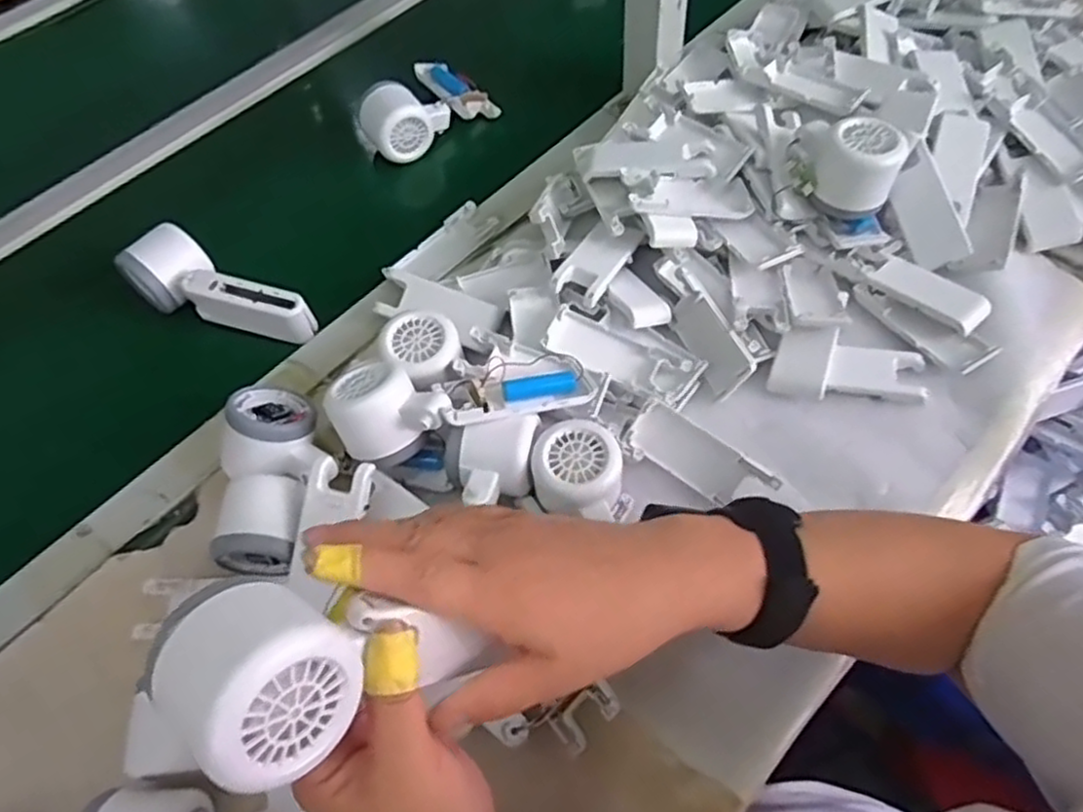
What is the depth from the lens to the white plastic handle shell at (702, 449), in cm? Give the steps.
Opposite edges: (643, 410), (772, 496)
True size across the view: about 10.9 cm
Size in the image = sqrt((772 - 643)^2 + (496 - 410)^2) = 155 px
Focal length: about 710 px
Depth = focal length * true size / size in the image = 710 * 10.9 / 155 = 49.9 cm
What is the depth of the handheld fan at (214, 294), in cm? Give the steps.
Opposite edges: (129, 245), (304, 343)
True size across the view: about 16.5 cm
Size in the image = sqrt((304 - 129)^2 + (343 - 245)^2) = 201 px
Depth = focal length * true size / size in the image = 710 * 16.5 / 201 = 58.3 cm
